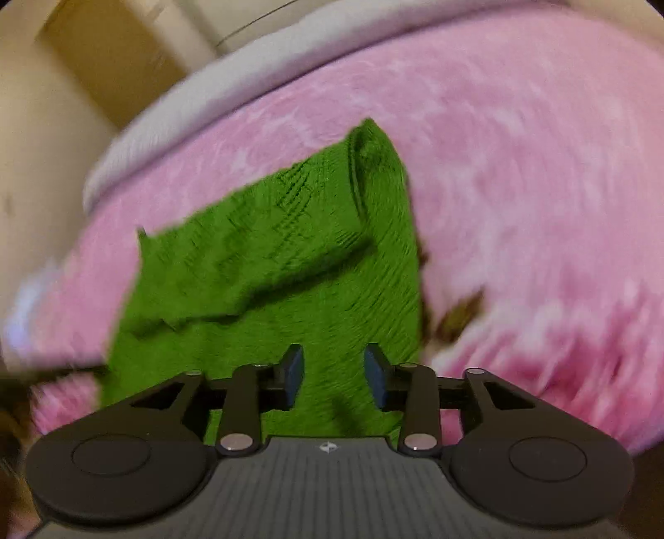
[request] What's the camera depth reading for the spot at (412, 251), in inches?
[reply] 8.9 in.
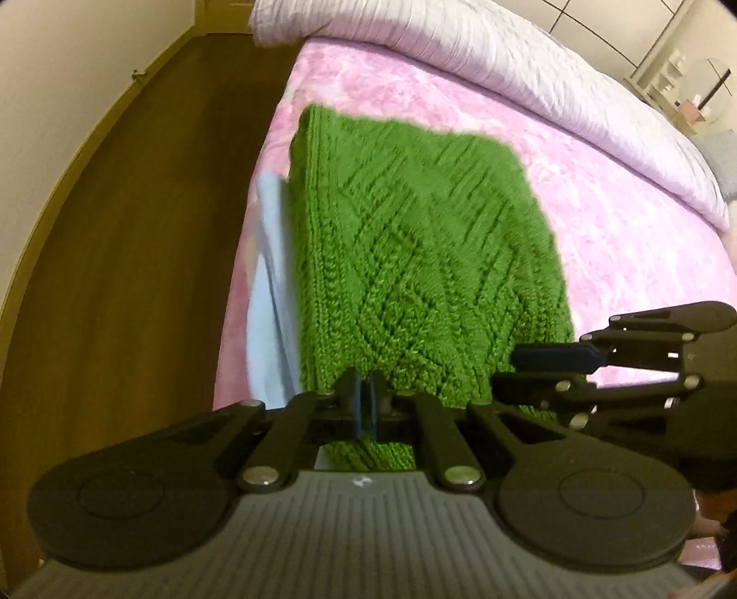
[request] What's the camera depth reading for the spot at (342, 146), in inches?
[reply] 8.2 in.
